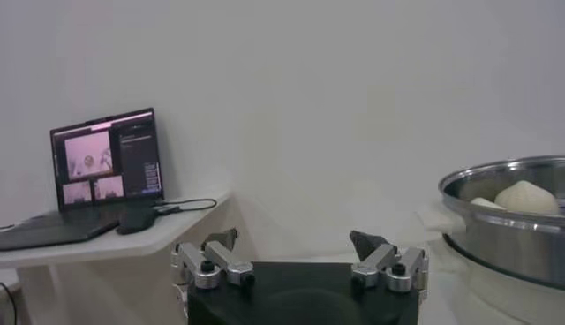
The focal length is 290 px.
Q: Does the gap between the lens and point [73, 83] exceed 2000 millimeters? Write 1 for yes and 0 for no.
A: 0
Q: Which object has the greater depth, point [29, 164] or point [345, 93]?
A: When point [29, 164] and point [345, 93] are compared by camera distance, the farther is point [29, 164].
Q: Is point [146, 128] nearer than 300 millimeters to the camera or not? Write 1 for yes and 0 for no.
A: 0
Q: So how far away from us is point [326, 215] in this picture? (Unit: mm)
A: Relative to the camera, point [326, 215] sits at a depth of 744 millimeters.
Q: What's the camera's distance to point [117, 289]? (Unit: mm)
A: The camera is separated from point [117, 289] by 898 millimeters.
